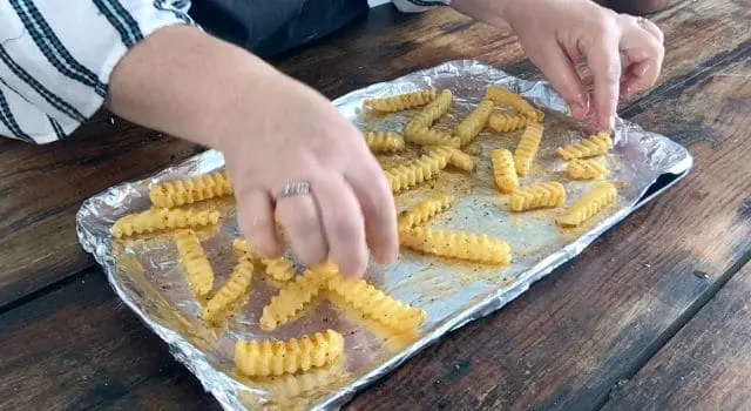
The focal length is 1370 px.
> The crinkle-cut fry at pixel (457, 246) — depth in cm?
82.4
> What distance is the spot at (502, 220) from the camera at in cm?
87.2
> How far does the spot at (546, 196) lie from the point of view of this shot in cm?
87.6
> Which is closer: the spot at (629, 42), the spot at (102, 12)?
spot at (102, 12)
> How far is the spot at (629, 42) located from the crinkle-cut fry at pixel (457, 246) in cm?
22.4
